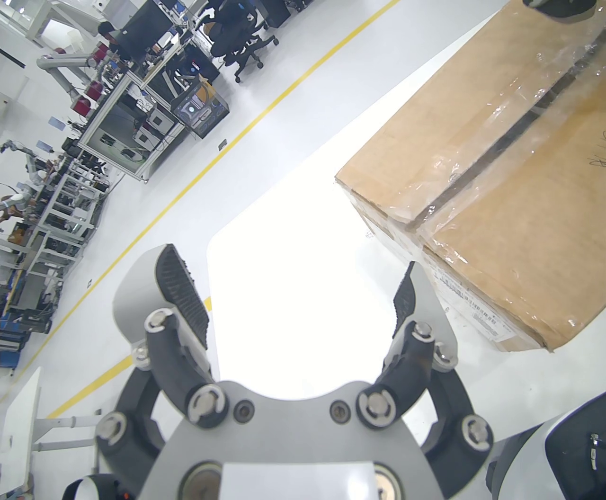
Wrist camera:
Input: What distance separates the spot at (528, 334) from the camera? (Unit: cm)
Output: Roughly 13.4 centimetres
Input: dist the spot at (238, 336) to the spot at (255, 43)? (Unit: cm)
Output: Roughly 349.4 centimetres
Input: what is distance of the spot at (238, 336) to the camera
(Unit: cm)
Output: Roughly 47.5 centimetres
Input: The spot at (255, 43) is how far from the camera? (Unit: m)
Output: Roughly 2.621 metres
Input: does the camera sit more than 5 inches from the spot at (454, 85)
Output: Yes
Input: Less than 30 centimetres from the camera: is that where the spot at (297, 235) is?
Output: No
